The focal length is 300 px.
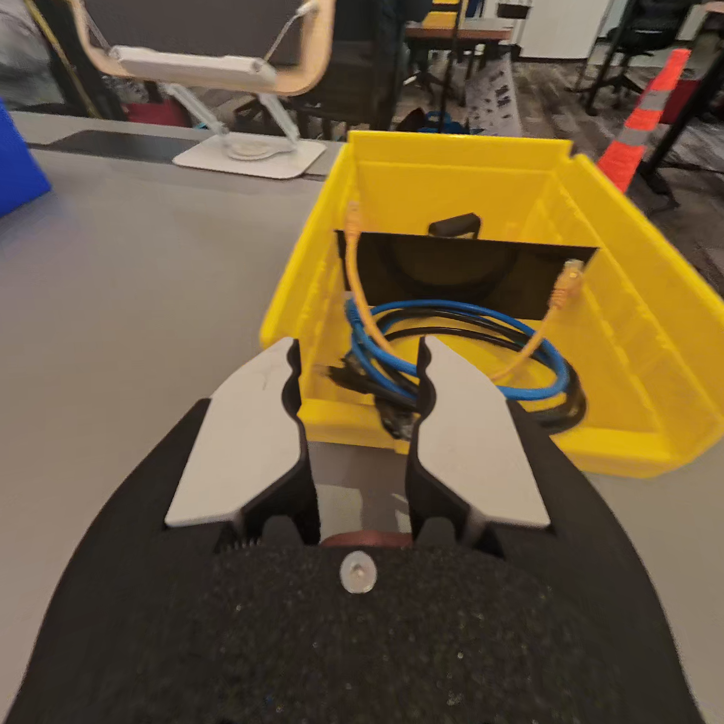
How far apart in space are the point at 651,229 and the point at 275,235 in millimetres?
350

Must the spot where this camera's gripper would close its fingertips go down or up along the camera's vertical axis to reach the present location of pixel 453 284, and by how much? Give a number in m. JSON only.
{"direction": "up", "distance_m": 0.057}

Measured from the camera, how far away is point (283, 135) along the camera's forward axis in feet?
8.20

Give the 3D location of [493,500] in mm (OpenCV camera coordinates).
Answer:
(28, 29, 64)

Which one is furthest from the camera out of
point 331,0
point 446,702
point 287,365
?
point 331,0

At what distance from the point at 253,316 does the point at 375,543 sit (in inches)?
8.47

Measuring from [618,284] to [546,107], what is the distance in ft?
14.66

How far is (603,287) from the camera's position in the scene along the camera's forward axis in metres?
0.21

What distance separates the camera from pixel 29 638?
146mm

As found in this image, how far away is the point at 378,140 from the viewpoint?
11.82 inches

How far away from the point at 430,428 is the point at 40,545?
233 millimetres

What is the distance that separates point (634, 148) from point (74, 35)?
7.047 ft

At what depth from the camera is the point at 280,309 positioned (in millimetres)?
148

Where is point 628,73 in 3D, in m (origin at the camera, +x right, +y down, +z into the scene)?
(3.282, -3.556, 3.742)

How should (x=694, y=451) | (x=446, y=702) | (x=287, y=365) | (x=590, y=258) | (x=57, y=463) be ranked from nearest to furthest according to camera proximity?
(x=446, y=702) → (x=287, y=365) → (x=694, y=451) → (x=57, y=463) → (x=590, y=258)

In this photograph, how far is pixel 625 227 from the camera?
201 millimetres

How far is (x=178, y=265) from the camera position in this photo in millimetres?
333

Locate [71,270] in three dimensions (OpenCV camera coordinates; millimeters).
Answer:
(-310, -97, 324)

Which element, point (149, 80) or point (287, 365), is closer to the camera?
point (287, 365)

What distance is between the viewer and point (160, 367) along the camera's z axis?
0.25 m

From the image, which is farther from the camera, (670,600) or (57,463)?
(57,463)

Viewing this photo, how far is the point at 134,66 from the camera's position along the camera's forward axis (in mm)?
384

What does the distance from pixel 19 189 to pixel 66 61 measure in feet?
3.47

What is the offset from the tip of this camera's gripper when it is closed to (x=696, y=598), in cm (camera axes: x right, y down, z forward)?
(17.5, 13.3, 1.5)

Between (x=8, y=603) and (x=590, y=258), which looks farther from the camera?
(x=590, y=258)

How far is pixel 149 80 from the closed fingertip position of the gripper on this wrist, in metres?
0.53

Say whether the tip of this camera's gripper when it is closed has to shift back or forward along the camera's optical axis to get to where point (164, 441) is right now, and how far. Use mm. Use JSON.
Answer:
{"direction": "back", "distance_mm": 67}
